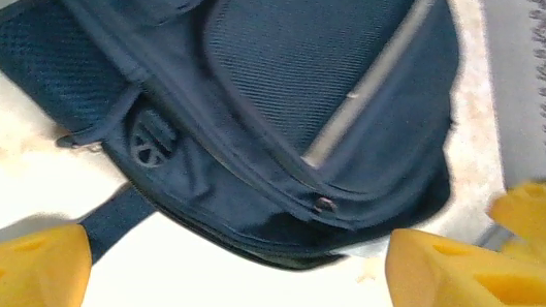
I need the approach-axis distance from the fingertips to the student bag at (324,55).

17.5 centimeters

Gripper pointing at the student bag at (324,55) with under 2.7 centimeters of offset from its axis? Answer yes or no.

no

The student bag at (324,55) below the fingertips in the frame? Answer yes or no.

no

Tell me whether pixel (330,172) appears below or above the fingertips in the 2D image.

above

